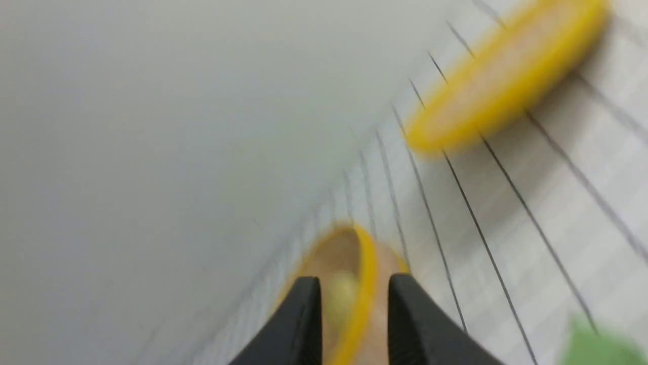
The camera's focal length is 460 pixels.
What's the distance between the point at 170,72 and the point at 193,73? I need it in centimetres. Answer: The point at 193,73 lies at a distance from the point at 170,72 of about 3.6 cm.
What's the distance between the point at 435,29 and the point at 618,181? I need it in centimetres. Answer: The point at 618,181 lies at a distance from the point at 435,29 of about 50.5 cm.
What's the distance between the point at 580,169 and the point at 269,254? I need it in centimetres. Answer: The point at 269,254 lies at a distance from the point at 580,169 of about 67.9 cm.
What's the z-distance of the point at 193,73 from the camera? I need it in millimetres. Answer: The z-distance from the camera to the point at 193,73 is 751 mm.
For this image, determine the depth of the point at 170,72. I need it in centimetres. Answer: Seen from the camera, the point at 170,72 lies at a depth of 74.8 cm.
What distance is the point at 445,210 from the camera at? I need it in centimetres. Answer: In this image, the depth of the point at 445,210 is roughly 49.7 cm.
